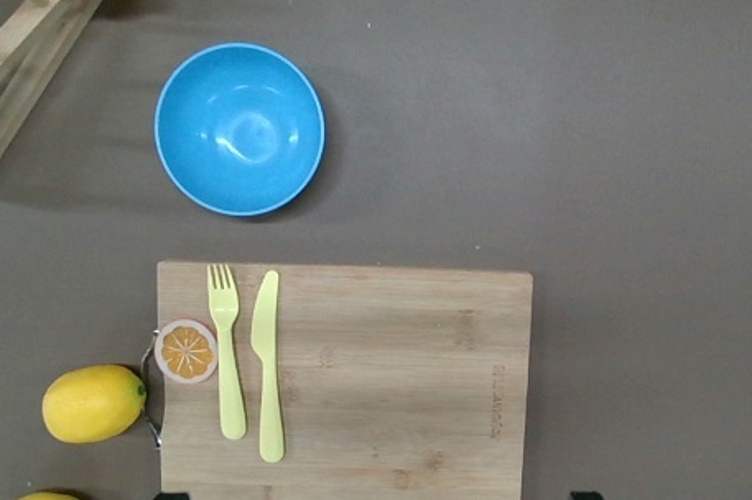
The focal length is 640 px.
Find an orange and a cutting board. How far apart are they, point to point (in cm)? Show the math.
Orange: pixel (183, 349), depth ~ 56.3 cm
Cutting board: pixel (403, 364), depth ~ 56.8 cm
Gap in the image plane ~ 19.5 cm
Depth gap = 56.8 - 56.3 = 0.5 cm
Distance = sqrt(gap in the image plane**2 + depth gap**2) = sqrt(19.5**2 + 0.5**2) = 19.5 cm
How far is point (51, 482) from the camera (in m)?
0.591
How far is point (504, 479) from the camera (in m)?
0.581
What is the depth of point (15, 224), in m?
0.564
